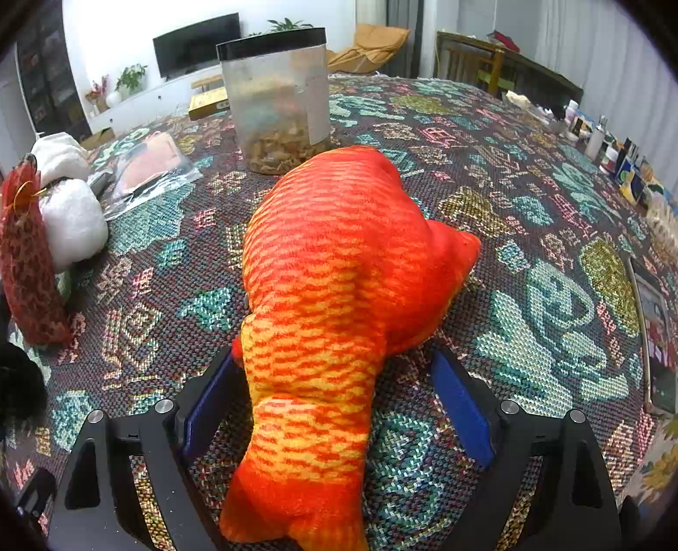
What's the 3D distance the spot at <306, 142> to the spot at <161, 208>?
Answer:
about 5.2 in
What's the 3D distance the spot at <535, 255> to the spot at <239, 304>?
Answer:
about 7.7 in
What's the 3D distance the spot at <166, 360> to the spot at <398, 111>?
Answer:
about 14.5 in
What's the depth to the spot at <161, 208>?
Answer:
about 7.4 in
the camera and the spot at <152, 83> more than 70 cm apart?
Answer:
yes
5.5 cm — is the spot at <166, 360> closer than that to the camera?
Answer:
no
